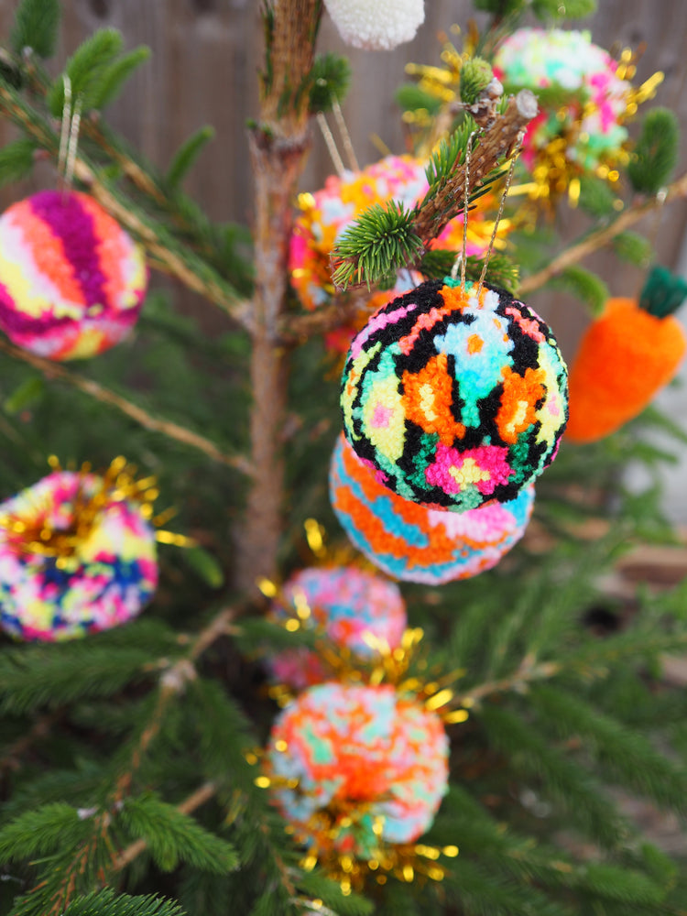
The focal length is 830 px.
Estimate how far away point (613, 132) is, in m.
0.35
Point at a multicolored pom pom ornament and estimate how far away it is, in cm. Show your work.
Location: (454, 395)
Edges: (407, 294), (506, 501)
Size in pixels = √((506 - 407)² + (501 - 294)²) = 229 px
Physical size ≈ 6.7 cm
Depth = focal length × physical size / size in pixels = 830 × 6.7 / 229 = 24.3 cm
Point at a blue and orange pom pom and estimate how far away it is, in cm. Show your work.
Location: (420, 527)
Edges: (331, 499), (510, 549)
Size in pixels = √((510 - 331)² + (549 - 499)²) = 186 px
Physical size ≈ 6.7 cm
Depth = focal length × physical size / size in pixels = 830 × 6.7 / 186 = 29.9 cm
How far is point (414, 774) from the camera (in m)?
0.35
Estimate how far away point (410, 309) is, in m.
0.24
